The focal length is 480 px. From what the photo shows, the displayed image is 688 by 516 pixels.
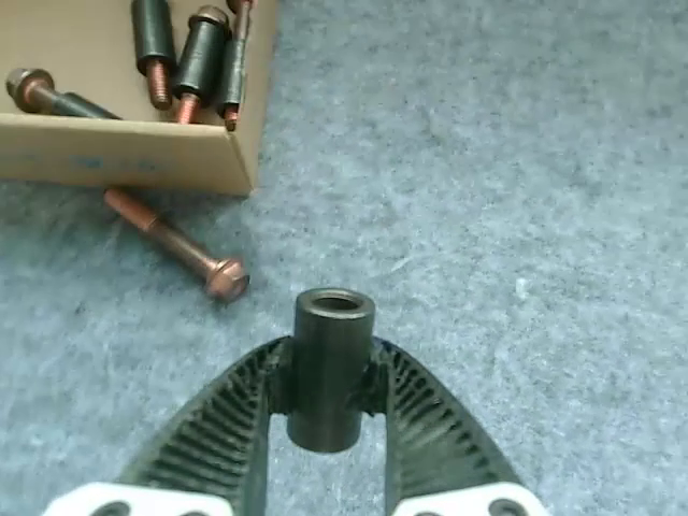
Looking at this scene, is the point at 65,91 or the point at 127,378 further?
the point at 65,91

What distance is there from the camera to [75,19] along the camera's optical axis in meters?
0.242

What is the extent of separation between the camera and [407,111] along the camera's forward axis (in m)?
0.235

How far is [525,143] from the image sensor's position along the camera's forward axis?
23.2cm

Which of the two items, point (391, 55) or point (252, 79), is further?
point (391, 55)

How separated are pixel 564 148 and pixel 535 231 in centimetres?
4.6

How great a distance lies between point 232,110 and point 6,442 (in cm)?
16.2

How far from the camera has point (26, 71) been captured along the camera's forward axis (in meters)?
0.211

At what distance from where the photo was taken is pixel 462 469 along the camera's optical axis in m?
0.082

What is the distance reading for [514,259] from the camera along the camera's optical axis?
0.215 metres

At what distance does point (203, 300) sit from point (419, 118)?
0.430ft

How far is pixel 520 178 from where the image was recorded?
0.744ft

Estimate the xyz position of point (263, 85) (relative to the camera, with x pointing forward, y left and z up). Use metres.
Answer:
(0.223, 0.043, 0.079)

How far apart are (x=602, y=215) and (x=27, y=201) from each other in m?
0.259

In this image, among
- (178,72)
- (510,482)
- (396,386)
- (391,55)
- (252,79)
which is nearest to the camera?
(510,482)

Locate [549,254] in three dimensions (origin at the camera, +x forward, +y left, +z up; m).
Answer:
(0.217, -0.086, 0.002)

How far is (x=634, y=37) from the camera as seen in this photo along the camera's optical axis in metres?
0.252

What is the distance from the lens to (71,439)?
0.188 meters

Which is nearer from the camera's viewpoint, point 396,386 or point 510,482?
point 510,482

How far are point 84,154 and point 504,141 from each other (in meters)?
0.182

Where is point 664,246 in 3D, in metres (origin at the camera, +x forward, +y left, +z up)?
(0.220, -0.139, 0.005)

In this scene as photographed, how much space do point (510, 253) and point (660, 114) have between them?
0.109 m

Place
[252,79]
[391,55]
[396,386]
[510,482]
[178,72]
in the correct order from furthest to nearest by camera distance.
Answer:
[391,55], [178,72], [252,79], [396,386], [510,482]
